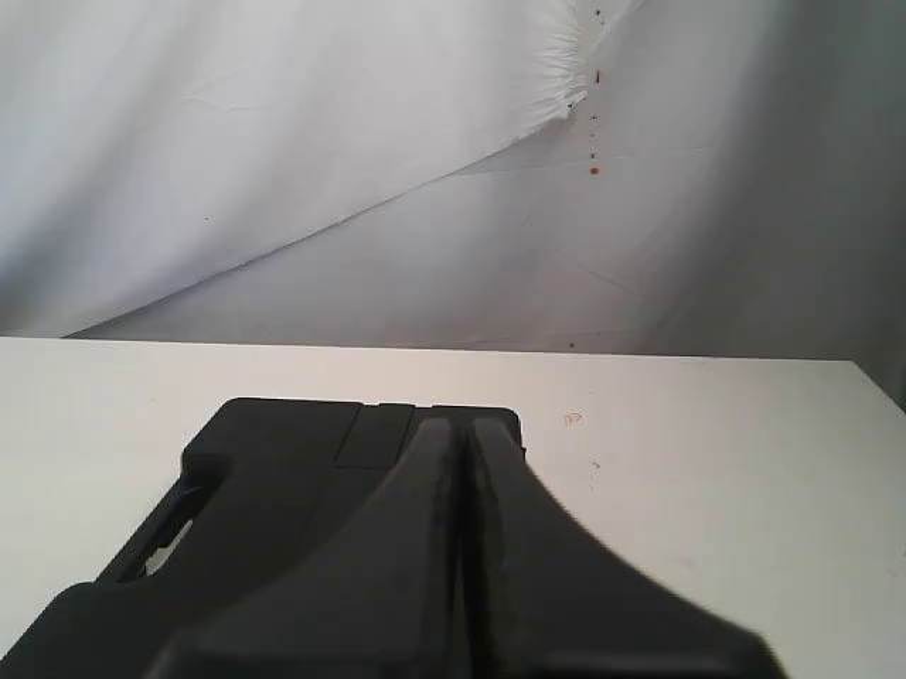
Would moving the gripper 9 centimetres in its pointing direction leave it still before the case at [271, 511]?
yes
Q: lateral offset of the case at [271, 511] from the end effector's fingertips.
I'd say 9.9 centimetres to the left.
